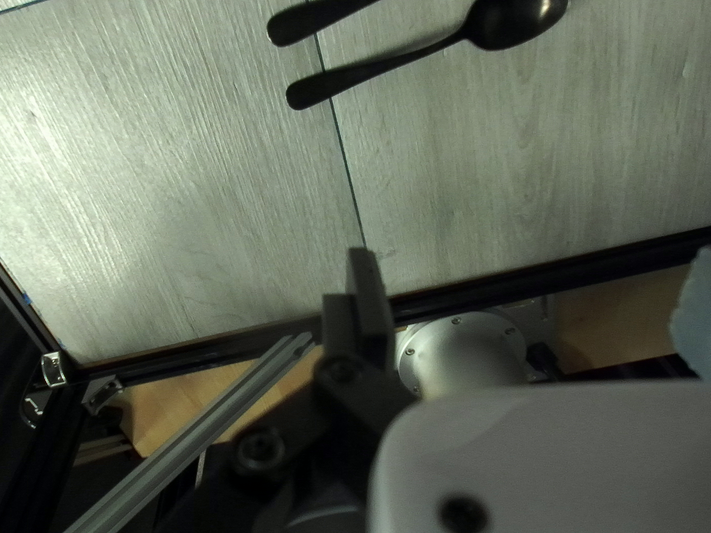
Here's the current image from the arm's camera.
Q: Can you tell how far the spot at pixel 216,217 is from the camera in millimetres? Answer in a sentence.
A: From the look of it, the spot at pixel 216,217 is 435 millimeters from the camera.
Q: Can you tell how far the spot at pixel 433,305 is from the camera in millimetres? Answer in a sentence.
A: From the look of it, the spot at pixel 433,305 is 504 millimeters from the camera.
Q: Can you tell how far the spot at pixel 606,413 is from the camera in millimetres? Answer in a sentence.
A: From the look of it, the spot at pixel 606,413 is 82 millimeters from the camera.
Q: Can you tell how far the spot at pixel 52,415 is from the camera in millimetres? Answer in a sentence.
A: From the look of it, the spot at pixel 52,415 is 476 millimeters from the camera.
Q: Can you tell how far the spot at pixel 183,159 is from the camera in millimetres? Answer in a sentence.
A: From the look of it, the spot at pixel 183,159 is 402 millimeters from the camera.
